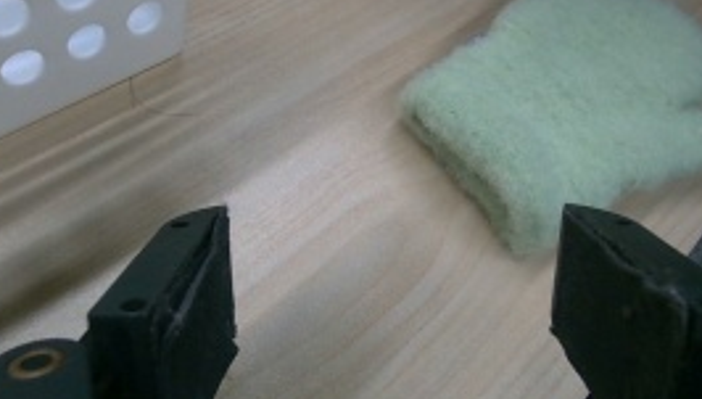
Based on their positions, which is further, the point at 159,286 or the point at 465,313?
the point at 465,313

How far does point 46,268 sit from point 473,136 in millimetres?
112

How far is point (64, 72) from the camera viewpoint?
0.435 ft

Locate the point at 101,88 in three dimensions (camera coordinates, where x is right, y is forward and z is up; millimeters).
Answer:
(-64, 147, 28)

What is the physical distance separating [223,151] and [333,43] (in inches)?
2.12

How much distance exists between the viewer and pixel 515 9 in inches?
7.53

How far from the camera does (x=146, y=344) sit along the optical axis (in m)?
0.07

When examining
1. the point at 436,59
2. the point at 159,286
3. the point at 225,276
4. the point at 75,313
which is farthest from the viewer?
the point at 436,59

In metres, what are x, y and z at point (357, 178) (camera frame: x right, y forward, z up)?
(0.002, 0.157, 0.006)

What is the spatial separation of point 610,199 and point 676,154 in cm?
3.0

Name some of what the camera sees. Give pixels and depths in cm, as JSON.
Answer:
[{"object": "plain green mitten", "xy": [571, 125], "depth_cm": 17.3}, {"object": "desk", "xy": [344, 244], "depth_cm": 14.6}]

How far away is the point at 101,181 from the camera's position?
0.14m

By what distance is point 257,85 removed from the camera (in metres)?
0.16

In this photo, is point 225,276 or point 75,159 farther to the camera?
point 75,159

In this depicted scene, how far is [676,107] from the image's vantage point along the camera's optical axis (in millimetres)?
186

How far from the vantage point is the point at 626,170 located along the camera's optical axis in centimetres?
17.0

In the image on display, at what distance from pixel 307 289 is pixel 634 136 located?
0.11 metres

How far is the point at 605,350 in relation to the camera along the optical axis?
0.08 m
